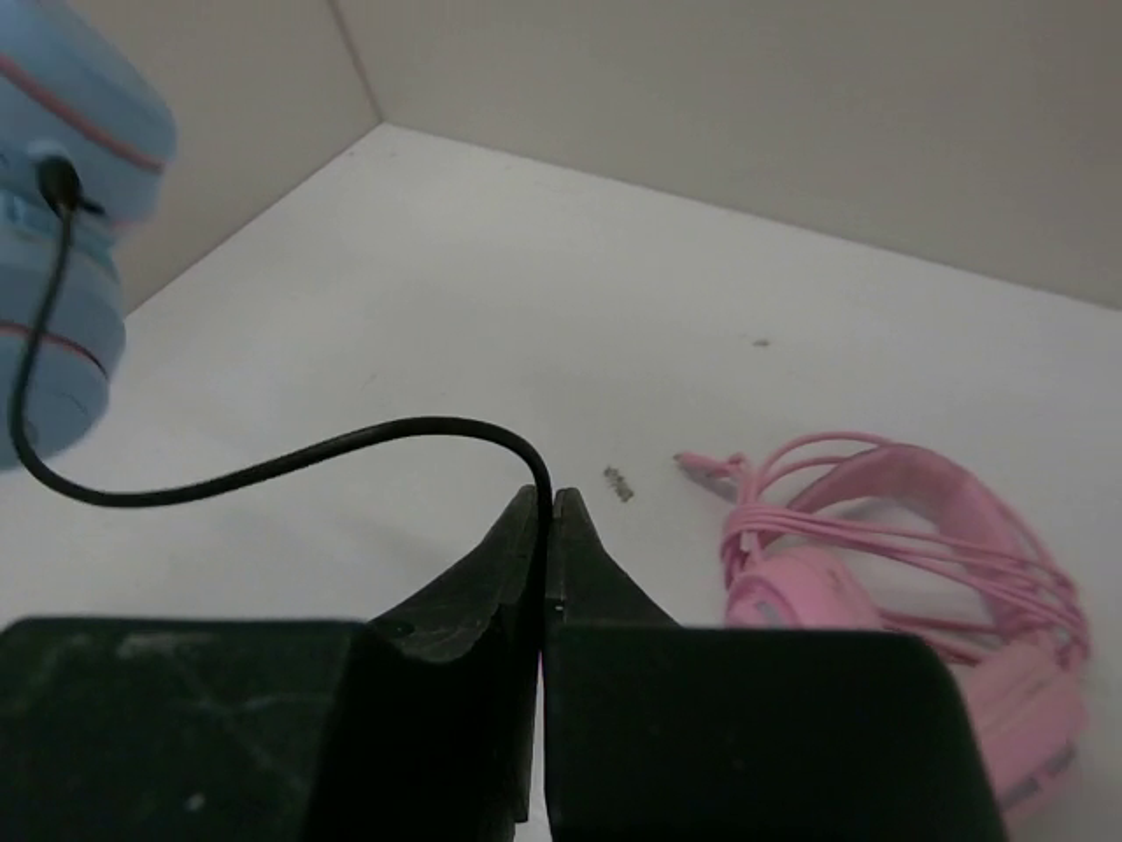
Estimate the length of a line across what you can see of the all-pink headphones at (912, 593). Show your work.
Actual span ≈ 20.8 cm
Endpoints: (728, 462), (1084, 715)
Span in the image = sqrt((1084 - 728)^2 + (715 - 462)^2) = 437 px
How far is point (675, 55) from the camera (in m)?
0.561
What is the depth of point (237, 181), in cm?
73.8
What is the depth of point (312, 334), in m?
0.627
